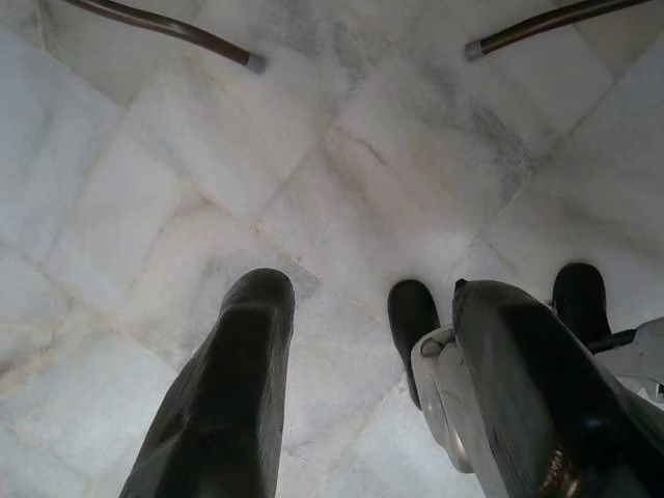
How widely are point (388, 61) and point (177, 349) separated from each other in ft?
1.85

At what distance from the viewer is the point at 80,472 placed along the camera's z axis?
26.98 inches

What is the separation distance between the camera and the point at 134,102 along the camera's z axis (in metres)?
0.68

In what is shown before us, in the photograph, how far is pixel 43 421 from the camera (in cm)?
69.0

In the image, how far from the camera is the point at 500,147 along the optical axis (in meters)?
0.64

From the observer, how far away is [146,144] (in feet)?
2.23

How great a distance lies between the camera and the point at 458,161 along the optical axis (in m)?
0.65

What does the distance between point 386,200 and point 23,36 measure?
0.66 meters

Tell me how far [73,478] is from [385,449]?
0.52 metres

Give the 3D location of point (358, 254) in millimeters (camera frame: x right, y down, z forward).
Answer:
(38, 12, 656)

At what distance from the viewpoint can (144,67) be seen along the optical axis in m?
0.68

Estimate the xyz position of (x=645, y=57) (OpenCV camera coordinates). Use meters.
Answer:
(0.467, -0.283, 0.622)

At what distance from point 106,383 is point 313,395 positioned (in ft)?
1.12

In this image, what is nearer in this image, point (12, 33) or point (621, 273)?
point (621, 273)

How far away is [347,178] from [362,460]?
0.44 metres

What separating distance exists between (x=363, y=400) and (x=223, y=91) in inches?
21.20

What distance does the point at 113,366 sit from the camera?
0.68m

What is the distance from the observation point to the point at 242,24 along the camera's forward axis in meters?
0.66

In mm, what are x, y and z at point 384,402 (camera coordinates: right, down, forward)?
(78, 242, 652)
